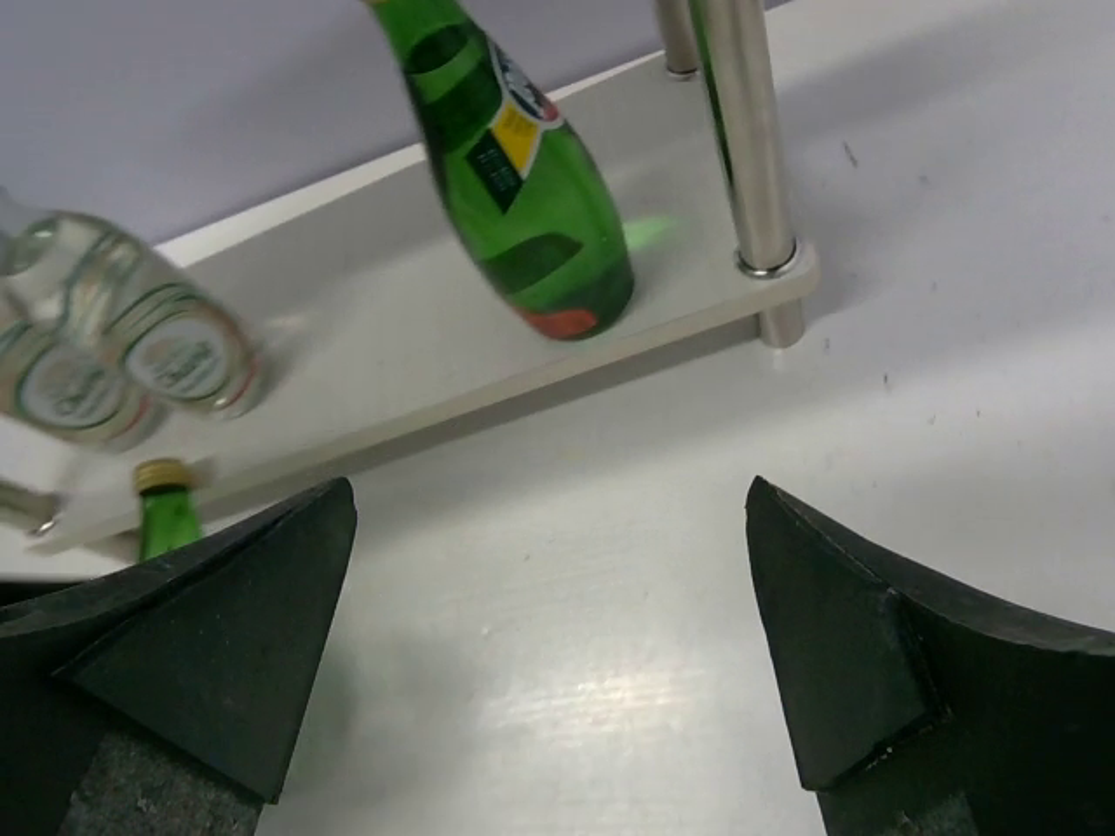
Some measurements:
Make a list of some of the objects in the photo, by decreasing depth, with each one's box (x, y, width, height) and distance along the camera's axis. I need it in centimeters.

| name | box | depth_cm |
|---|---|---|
| white shelf rack | [5, 54, 814, 500] | 39.5 |
| green glass bottle | [132, 458, 70, 105] | 36.6 |
| clear glass bottle | [0, 294, 162, 157] | 36.2 |
| clear glass bottle | [0, 188, 263, 230] | 31.9 |
| green glass bottle | [364, 0, 270, 340] | 25.3 |

